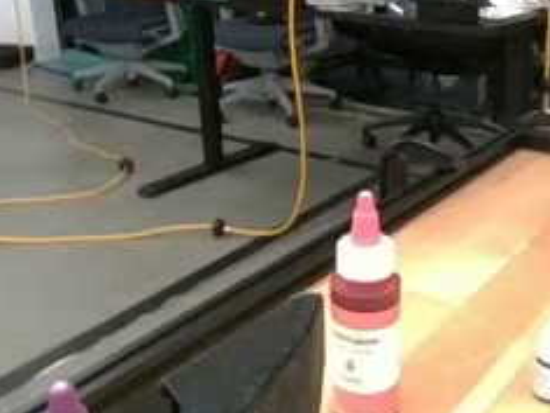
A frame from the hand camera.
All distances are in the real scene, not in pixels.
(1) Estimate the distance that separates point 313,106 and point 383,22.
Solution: 6.9 ft
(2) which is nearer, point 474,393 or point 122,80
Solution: Point 474,393
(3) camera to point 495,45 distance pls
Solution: 7.3 ft
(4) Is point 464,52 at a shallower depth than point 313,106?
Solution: Yes
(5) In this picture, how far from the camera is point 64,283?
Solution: 7.8 ft
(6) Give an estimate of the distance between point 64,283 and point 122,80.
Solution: 8.4 ft
